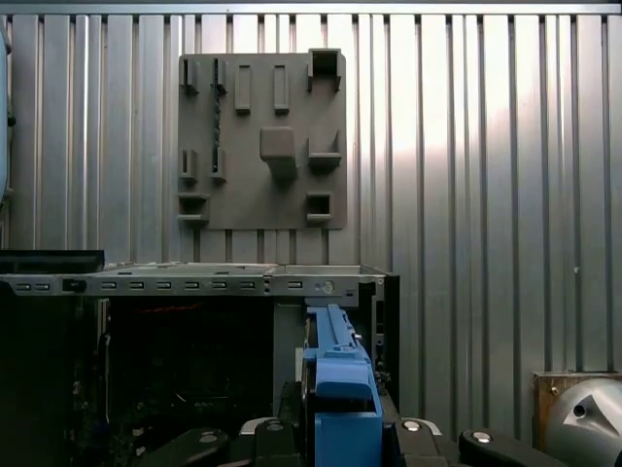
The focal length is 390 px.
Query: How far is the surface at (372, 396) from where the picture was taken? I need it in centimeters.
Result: About 12.2 centimeters.
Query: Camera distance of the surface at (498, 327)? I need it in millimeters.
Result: About 473 millimeters.
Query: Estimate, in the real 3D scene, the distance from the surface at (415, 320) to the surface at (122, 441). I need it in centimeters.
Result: About 37.8 centimeters.
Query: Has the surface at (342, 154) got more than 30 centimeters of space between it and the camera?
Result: Yes.
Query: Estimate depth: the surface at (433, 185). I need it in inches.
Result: About 18.8 inches.
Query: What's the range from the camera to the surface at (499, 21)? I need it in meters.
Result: About 0.483 meters.
